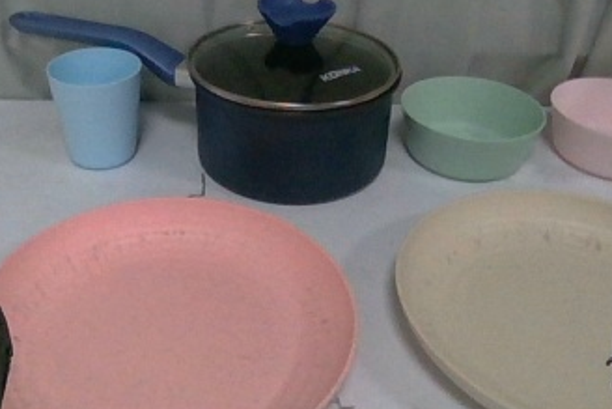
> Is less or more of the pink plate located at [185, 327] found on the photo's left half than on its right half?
more
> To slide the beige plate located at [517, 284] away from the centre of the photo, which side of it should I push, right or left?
left
